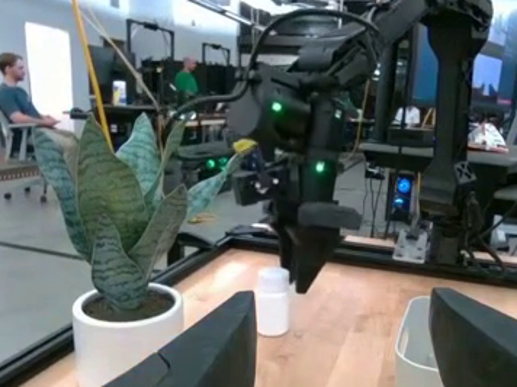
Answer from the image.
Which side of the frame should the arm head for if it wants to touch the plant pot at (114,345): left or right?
left
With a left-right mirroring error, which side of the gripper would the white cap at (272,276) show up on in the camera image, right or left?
right
